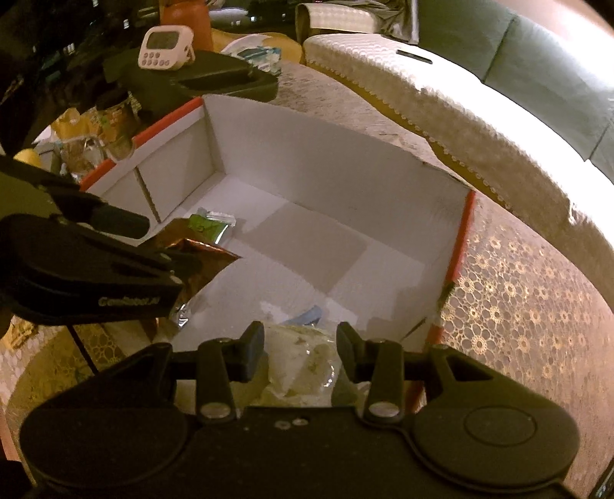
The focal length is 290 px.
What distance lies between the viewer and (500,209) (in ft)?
1.112

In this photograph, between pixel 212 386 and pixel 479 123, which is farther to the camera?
pixel 479 123

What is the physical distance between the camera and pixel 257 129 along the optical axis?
25.6cm

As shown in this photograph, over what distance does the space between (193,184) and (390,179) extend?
0.220m

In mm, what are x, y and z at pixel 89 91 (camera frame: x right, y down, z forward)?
(-1750, -1406, 1547)

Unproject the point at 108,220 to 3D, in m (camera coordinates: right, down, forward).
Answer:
(-0.128, -0.027, 0.158)

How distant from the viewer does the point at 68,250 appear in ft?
0.243

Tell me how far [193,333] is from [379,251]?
0.191 meters

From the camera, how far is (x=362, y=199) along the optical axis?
256mm

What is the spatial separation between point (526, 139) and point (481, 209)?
2.177ft

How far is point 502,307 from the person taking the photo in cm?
25.2

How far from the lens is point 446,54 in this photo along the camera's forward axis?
1031 mm

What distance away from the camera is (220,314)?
23.7 centimetres

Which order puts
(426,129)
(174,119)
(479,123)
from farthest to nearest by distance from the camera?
1. (426,129)
2. (479,123)
3. (174,119)

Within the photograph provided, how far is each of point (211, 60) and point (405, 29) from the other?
1.366m

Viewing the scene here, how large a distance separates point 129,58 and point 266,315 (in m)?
2.529

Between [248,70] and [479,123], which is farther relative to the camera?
[479,123]

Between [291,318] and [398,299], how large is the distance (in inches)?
3.92

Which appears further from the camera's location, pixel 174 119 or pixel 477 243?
pixel 477 243

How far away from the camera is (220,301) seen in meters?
0.244

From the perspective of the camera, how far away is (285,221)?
29.6 cm

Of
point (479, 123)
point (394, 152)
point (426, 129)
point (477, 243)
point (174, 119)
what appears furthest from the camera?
point (426, 129)

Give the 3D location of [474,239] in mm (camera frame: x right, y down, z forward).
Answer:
(209, -26, 301)
